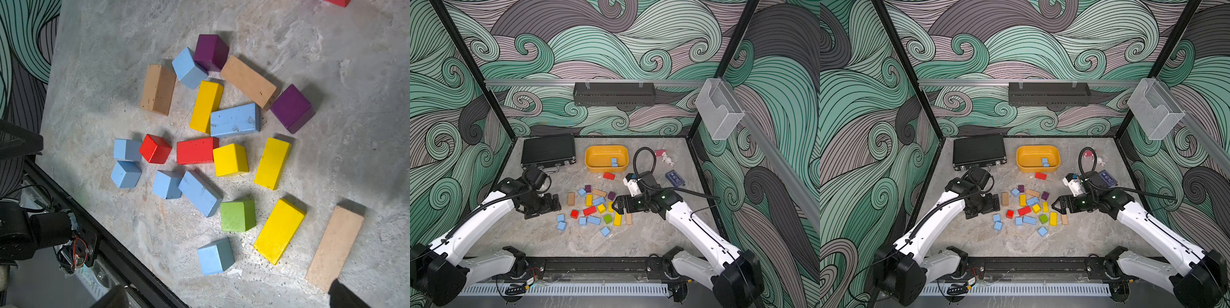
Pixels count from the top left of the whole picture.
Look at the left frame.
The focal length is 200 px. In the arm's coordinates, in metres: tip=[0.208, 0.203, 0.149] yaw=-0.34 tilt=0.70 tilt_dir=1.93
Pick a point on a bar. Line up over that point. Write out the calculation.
Bar: at (199, 192)
Where the gripper would land: (285, 238)
Error right in the image ≈ -0.107 m
Error up in the image ≈ 0.043 m
Image right, in the arm's axes = (cos(yaw), sin(yaw)) = (cos(-0.34), sin(-0.34)) = (0.943, -0.333)
Image up, in the arm's axes = (-sin(yaw), cos(yaw)) = (0.333, 0.943)
Move = error right × image right + error up × image up = -0.107 × (0.943, -0.333) + 0.043 × (0.333, 0.943) = (-0.087, 0.076) m
Goal = tip + move = (0.208, 0.203) + (-0.087, 0.076) = (0.121, 0.279) m
Distance to move = √((-0.087)² + 0.076²) = 0.116 m
Lined up before moving (within 0.02 m)? 0.116 ≥ 0.02, so no
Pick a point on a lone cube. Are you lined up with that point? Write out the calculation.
Lone cube: at (216, 255)
Where the gripper would land: (285, 238)
Error right in the image ≈ -0.076 m
Error up in the image ≈ -0.025 m
Image right, in the arm's axes = (cos(yaw), sin(yaw)) = (cos(-0.34), sin(-0.34)) = (0.943, -0.333)
Image up, in the arm's axes = (-sin(yaw), cos(yaw)) = (0.333, 0.943)
Move = error right × image right + error up × image up = -0.076 × (0.943, -0.333) + (-0.025) × (0.333, 0.943) = (-0.080, 0.002) m
Goal = tip + move = (0.208, 0.203) + (-0.080, 0.002) = (0.128, 0.205) m
Distance to move = √((-0.080)² + 0.002²) = 0.080 m
Lined up (within 0.02 m)? 0.080 ≥ 0.02, so no
